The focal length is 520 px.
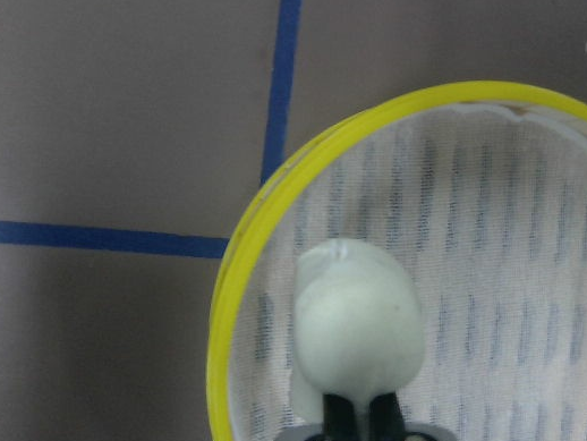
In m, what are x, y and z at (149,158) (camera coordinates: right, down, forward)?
(-0.065, -0.028, 0.240)

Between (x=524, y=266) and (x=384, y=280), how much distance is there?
109mm

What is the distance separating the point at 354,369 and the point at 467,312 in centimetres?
10.4

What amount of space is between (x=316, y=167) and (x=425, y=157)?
0.210 ft

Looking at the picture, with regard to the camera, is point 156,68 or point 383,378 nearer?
point 383,378

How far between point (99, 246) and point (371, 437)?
159 mm

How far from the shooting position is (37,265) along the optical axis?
0.238 meters

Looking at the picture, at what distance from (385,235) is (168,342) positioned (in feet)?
0.371

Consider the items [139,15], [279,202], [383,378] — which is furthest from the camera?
[139,15]

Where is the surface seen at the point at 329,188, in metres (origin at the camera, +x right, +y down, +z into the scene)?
(0.015, -0.014, 0.225)

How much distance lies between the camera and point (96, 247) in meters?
0.241

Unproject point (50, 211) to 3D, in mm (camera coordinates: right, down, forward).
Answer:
(-107, -4, 237)

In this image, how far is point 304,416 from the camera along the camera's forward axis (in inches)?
6.75

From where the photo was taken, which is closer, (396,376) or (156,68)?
(396,376)

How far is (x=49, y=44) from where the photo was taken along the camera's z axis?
0.755 feet

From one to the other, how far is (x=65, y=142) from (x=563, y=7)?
0.250 metres

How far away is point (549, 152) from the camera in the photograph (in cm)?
23.5

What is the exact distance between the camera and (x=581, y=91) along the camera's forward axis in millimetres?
264

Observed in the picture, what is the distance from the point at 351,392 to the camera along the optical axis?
6.22 inches

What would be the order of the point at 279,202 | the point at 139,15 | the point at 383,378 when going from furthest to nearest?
the point at 139,15
the point at 279,202
the point at 383,378

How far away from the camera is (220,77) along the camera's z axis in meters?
0.241

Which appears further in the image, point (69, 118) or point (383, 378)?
point (69, 118)

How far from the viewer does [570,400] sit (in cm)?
24.8
